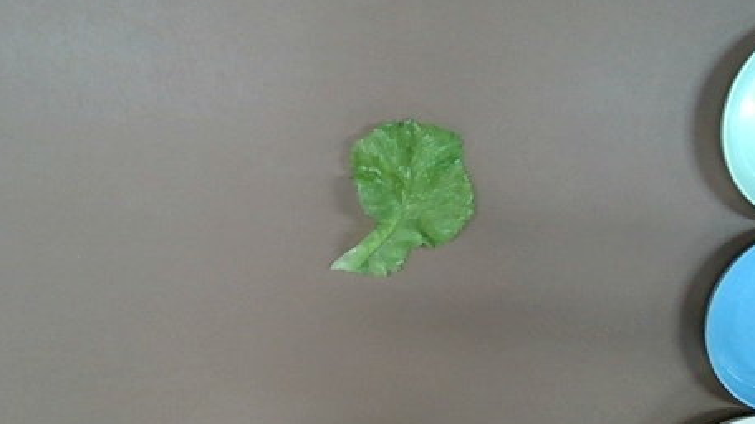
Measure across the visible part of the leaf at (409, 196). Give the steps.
Actual size ≈ 14.4 cm
Edges: (396, 271), (422, 124)
Size in pixels = √((422 − 396)² + (271 − 124)²) = 149 px
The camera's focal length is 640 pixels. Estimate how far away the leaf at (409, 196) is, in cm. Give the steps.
Depth = focal length × actual size ÷ size in pixels = 640 × 14.4 ÷ 149 = 61.9 cm
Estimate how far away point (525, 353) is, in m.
0.662
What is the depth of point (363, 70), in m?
0.605
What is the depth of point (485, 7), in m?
0.597
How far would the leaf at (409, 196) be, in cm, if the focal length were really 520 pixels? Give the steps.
Depth = focal length × actual size ÷ size in pixels = 520 × 14.4 ÷ 149 = 50.3 cm
